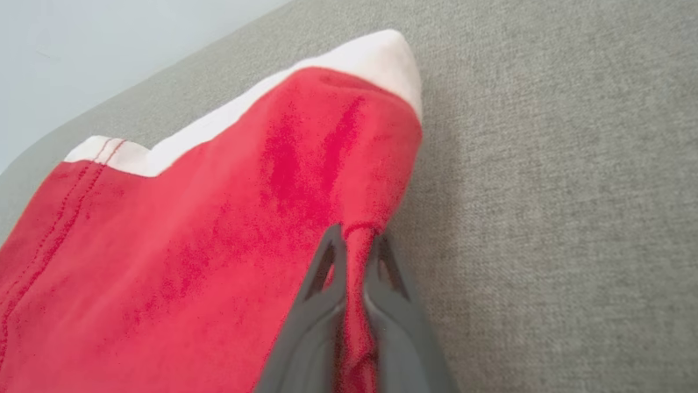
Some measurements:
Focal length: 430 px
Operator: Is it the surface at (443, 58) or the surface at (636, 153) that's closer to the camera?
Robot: The surface at (636, 153) is nearer.
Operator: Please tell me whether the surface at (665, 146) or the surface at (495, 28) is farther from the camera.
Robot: Probably the surface at (495, 28).
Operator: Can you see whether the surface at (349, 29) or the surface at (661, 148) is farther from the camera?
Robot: The surface at (349, 29) is further away.
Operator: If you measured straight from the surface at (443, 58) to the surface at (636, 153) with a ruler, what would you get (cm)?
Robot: approx 7.0 cm
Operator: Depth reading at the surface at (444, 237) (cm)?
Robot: 11.5 cm, roughly.
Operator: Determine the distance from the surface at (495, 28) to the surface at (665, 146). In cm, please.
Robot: They're about 6.8 cm apart.
